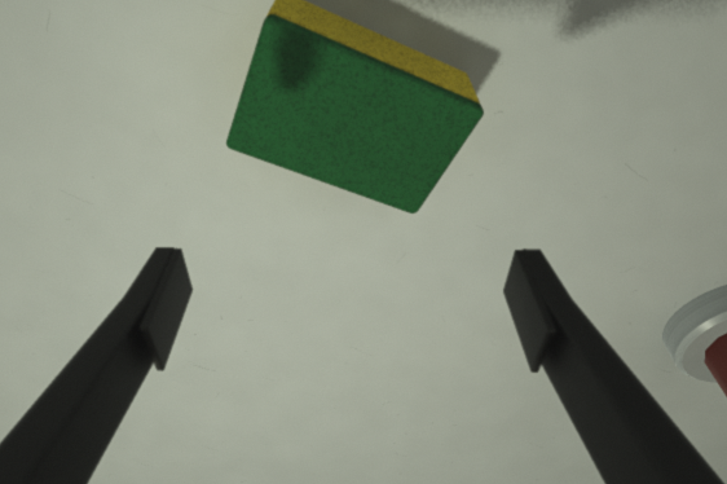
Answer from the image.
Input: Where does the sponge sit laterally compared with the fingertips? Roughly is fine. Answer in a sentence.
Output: The TCP must translate sideways to align with the sponge, by 1 millimetre to the right.
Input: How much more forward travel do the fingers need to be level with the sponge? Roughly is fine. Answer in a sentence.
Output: Depth-wise, along the approach, the sponge lies in front of the fingers by 81 millimetres.
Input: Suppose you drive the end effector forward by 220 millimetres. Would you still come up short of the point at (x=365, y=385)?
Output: no
